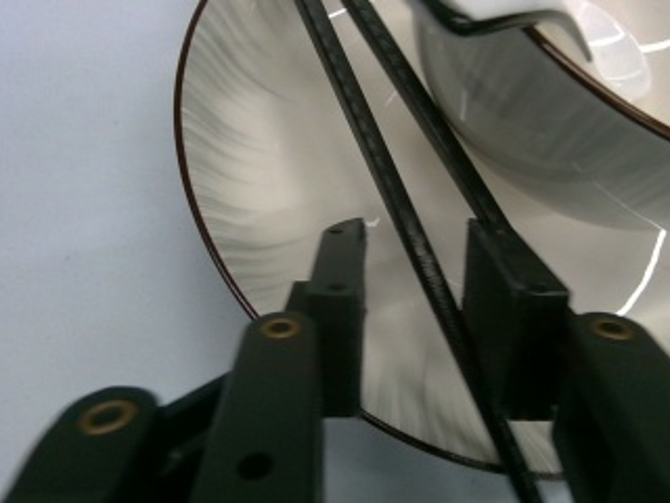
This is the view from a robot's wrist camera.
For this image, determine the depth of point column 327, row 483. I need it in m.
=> 0.12 metres from the camera.
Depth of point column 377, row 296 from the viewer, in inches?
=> Somewhere near 5 inches.
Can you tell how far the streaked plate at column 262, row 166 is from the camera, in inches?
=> Roughly 5 inches.
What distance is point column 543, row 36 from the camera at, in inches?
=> It's roughly 3 inches from the lens.
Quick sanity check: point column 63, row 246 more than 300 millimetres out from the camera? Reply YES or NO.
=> NO
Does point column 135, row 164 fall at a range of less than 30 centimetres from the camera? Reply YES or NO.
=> YES
